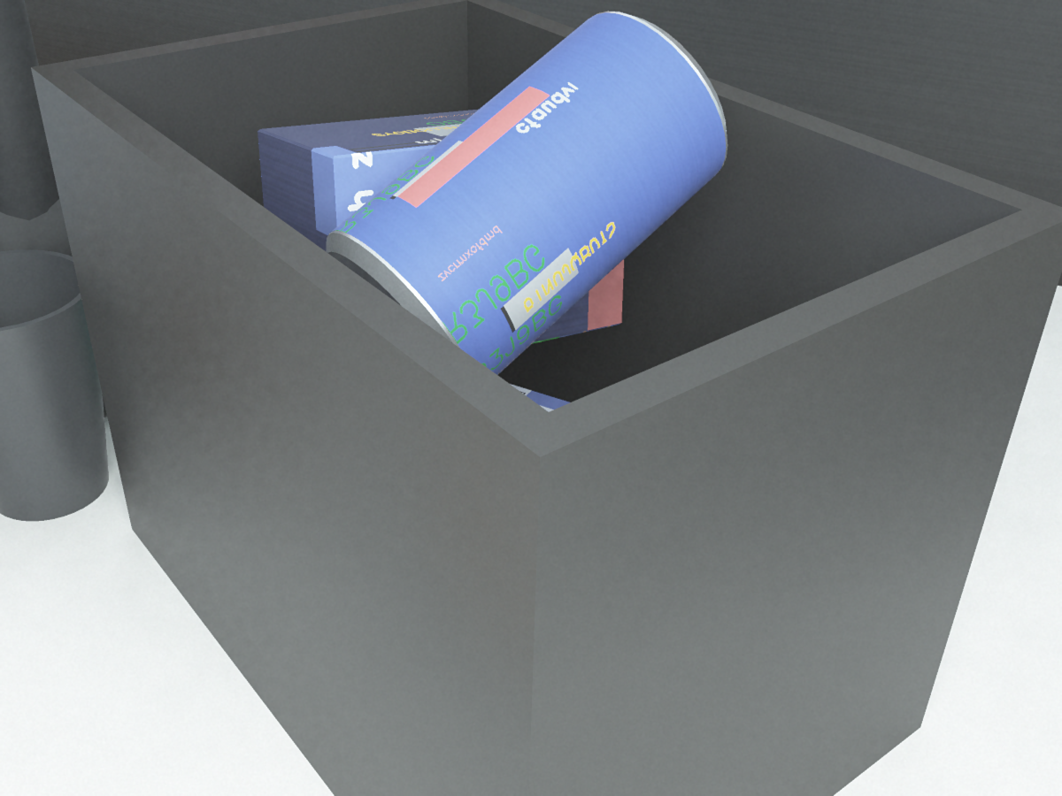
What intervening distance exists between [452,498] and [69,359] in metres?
0.309

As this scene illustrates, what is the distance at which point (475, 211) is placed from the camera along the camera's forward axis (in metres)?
0.329

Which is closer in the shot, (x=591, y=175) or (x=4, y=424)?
(x=591, y=175)

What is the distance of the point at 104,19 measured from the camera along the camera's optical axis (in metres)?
1.136

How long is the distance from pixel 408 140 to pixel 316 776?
0.771 feet

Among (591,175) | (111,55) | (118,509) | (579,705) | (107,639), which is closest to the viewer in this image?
(579,705)

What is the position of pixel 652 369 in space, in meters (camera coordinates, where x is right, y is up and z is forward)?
(0.027, 0.006, 0.256)

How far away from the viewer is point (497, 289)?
1.082 feet

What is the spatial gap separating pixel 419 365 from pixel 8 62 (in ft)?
1.222

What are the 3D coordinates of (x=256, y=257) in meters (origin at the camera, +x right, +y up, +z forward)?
(-0.074, 0.038, 0.310)

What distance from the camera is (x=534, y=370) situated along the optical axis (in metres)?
0.570

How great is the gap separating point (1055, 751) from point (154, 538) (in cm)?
38.5

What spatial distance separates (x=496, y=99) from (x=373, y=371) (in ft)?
0.398

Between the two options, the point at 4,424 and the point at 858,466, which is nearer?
the point at 858,466

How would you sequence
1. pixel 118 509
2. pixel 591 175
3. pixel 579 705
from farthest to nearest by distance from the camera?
1. pixel 118 509
2. pixel 591 175
3. pixel 579 705

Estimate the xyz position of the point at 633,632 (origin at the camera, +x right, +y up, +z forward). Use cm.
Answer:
(2.5, -5.7, 28.1)

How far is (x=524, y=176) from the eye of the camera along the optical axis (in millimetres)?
333

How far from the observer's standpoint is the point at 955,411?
0.340m

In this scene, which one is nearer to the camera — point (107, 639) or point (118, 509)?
point (107, 639)

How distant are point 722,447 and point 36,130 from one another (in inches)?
16.40

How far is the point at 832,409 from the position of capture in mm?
293

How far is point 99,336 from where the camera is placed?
472mm

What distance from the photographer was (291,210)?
1.313ft
